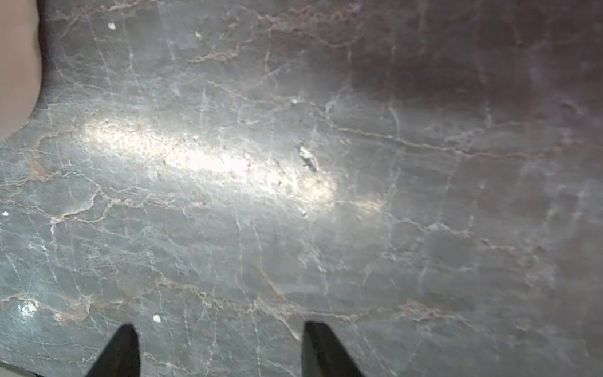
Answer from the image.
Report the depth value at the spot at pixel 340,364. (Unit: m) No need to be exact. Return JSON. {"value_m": 0.09}
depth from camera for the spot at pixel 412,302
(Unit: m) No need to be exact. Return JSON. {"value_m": 0.19}
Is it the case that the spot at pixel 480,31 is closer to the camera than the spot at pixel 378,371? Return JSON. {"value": true}
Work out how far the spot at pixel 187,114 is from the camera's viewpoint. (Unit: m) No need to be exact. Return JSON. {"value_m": 0.16}
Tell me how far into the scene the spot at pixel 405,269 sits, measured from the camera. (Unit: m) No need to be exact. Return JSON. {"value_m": 0.18}
